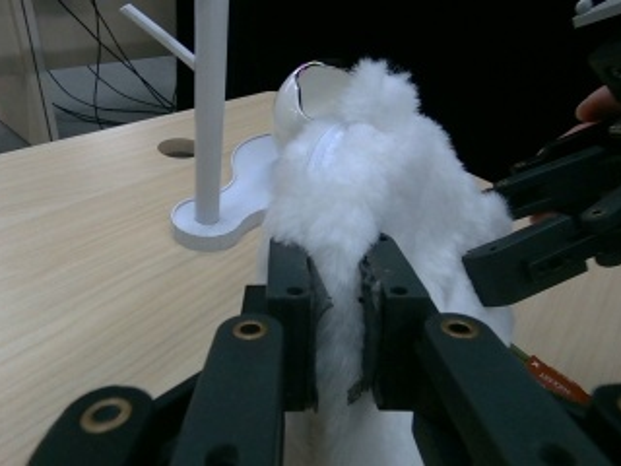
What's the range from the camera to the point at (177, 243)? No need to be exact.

Around 33 centimeters.

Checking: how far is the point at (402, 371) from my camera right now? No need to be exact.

Around 8 centimeters.

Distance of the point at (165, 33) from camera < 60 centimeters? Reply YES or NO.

YES.

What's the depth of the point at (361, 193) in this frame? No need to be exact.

Around 12 centimeters.

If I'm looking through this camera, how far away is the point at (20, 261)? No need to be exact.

Around 28 centimeters.

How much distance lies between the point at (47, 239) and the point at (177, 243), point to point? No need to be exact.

Around 9 centimeters.

